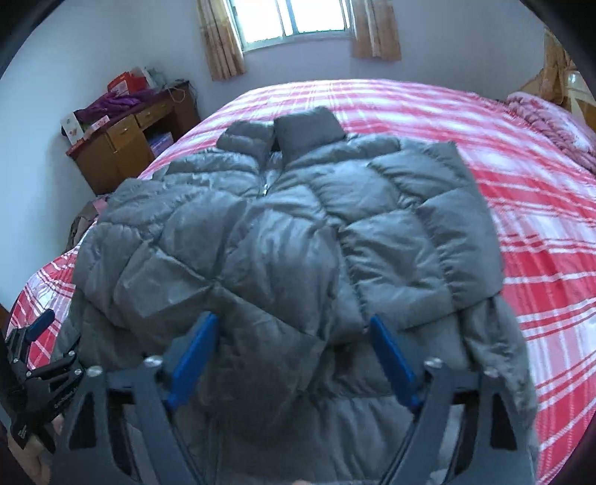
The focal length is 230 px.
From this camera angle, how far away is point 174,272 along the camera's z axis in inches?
5.17

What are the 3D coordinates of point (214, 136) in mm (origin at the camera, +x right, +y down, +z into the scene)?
(-194, -298, 496)

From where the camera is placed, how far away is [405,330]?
12.2 centimetres

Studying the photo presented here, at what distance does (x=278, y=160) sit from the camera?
1.005 feet

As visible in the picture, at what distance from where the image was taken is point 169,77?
1499 millimetres

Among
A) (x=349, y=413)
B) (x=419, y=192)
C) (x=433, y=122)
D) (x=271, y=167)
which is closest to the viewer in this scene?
(x=349, y=413)

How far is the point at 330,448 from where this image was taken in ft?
0.301

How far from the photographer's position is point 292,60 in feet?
4.564

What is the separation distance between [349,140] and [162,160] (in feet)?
1.505

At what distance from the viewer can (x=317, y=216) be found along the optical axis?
18.5 cm

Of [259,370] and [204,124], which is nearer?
[259,370]

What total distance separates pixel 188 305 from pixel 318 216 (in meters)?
0.120

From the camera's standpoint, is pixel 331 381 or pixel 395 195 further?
pixel 395 195

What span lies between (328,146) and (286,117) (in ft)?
0.272

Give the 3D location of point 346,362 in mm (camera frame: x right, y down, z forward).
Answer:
(32, 62, 121)

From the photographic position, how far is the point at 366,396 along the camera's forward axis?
107 mm

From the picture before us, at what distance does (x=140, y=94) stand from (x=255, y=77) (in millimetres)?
989

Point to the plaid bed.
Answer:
(540, 231)
